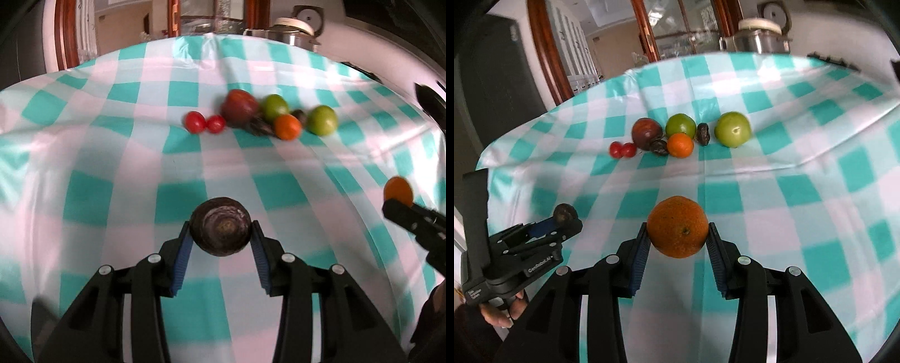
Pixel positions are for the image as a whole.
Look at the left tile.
whether the cloth at (x=112, y=145) is farther from the viewer than the dark fruit at (x=221, y=225)
Answer yes or no.
Yes.
whether the spot at (x=151, y=88) is farther from the viewer than the spot at (x=319, y=248)
Answer yes or no.
Yes.
whether the spot at (x=186, y=59) is farther from the viewer than the spot at (x=277, y=175)
Answer yes or no.
Yes.
whether the spot at (x=195, y=247) is farther from the viewer than the spot at (x=257, y=288)
Answer yes or no.
Yes.
Judging from the image, how far is the dark fruit at (x=221, y=225) from the cloth at (x=112, y=145), in centimeters? Roughly is fine. Leave out the unit.
16
If I'm looking through this camera, how far away is the spot at (x=140, y=117), in centimeters? Roughly is fine. Leave out the unit.
23
Distance, the spot at (x=319, y=248) to the spot at (x=151, y=88), in centimeters? Roughly is fine. Leave out the unit.
35
